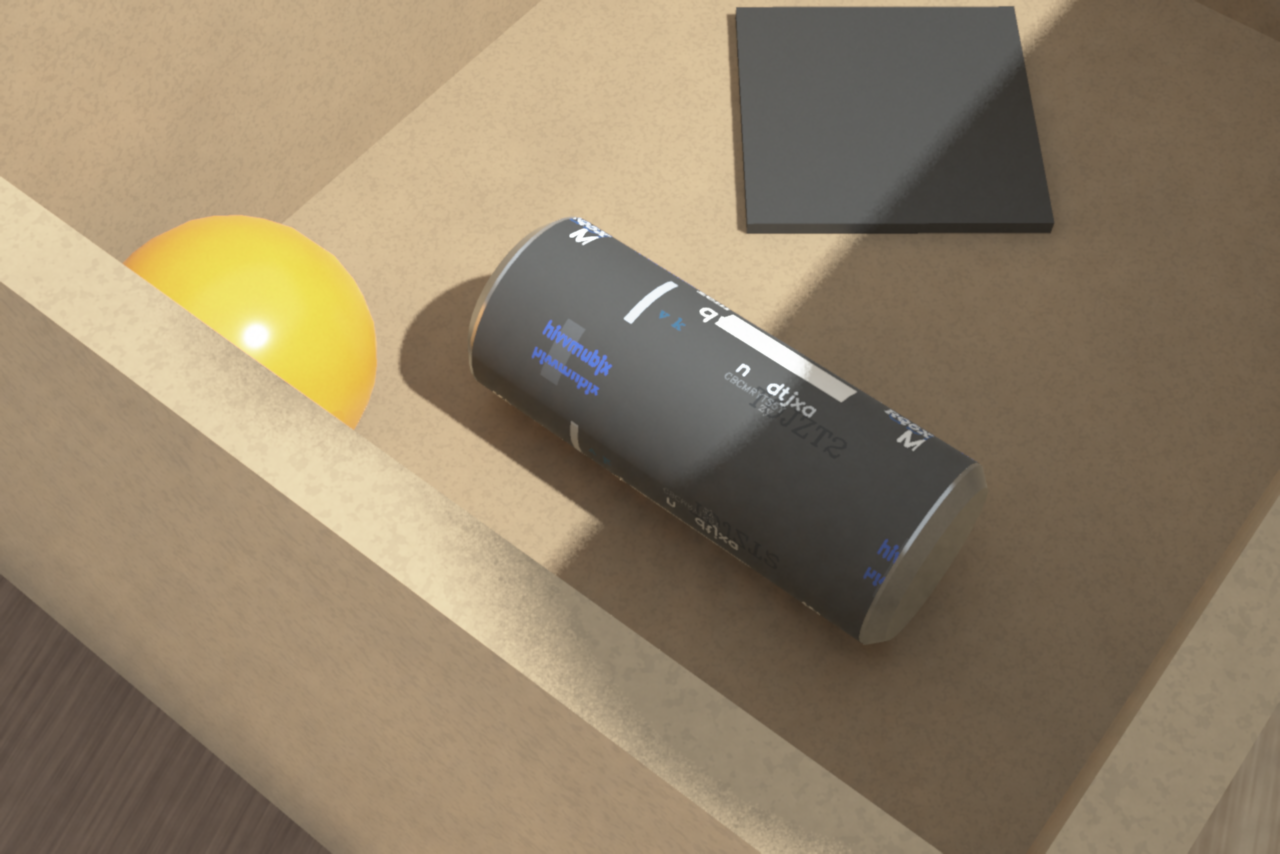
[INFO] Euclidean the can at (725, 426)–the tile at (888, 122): 159 mm
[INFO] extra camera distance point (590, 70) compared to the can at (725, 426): 132 mm
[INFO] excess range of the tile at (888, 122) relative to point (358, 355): 98 mm
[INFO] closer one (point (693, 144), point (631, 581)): Point (631, 581)
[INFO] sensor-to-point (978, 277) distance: 470 mm
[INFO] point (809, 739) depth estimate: 393 mm
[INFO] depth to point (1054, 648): 407 mm
